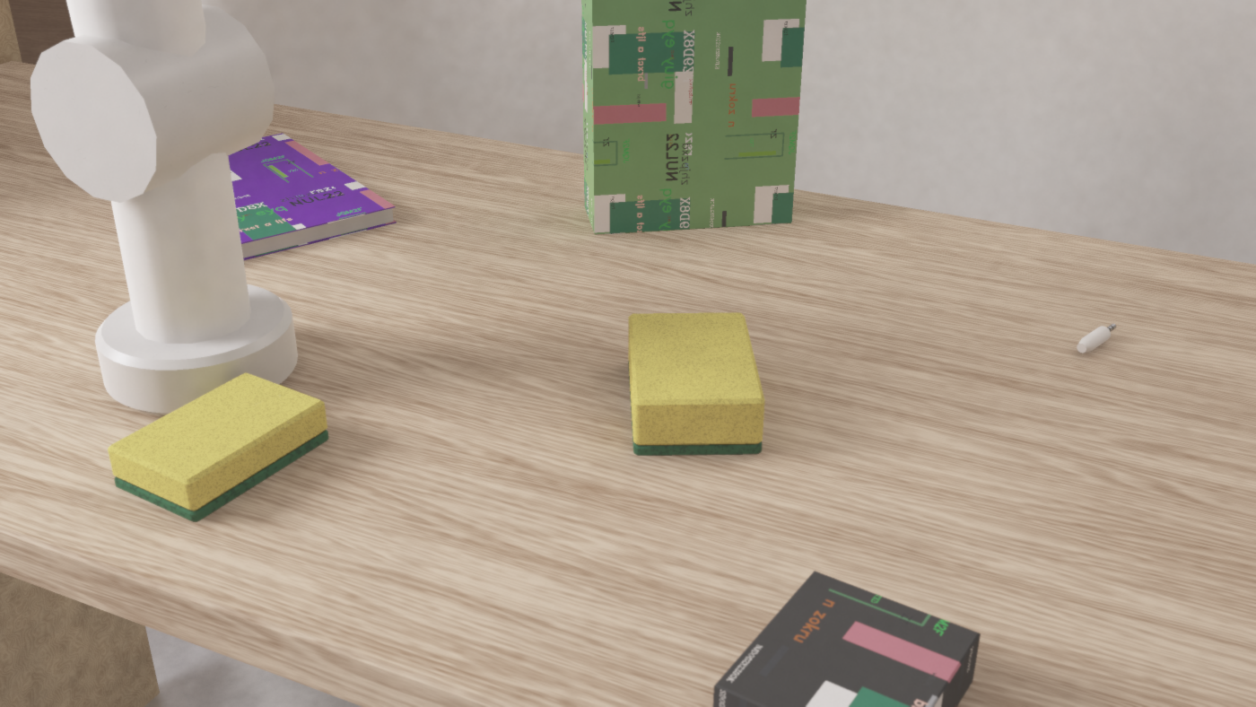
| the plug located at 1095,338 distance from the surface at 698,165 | 302 millimeters. |
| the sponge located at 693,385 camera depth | 680 millimeters. |
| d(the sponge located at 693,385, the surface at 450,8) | 770 millimeters. |
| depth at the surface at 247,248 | 902 millimeters. |
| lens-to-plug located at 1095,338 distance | 783 millimeters. |
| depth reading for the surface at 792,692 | 487 millimeters. |
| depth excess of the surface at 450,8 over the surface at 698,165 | 391 millimeters. |
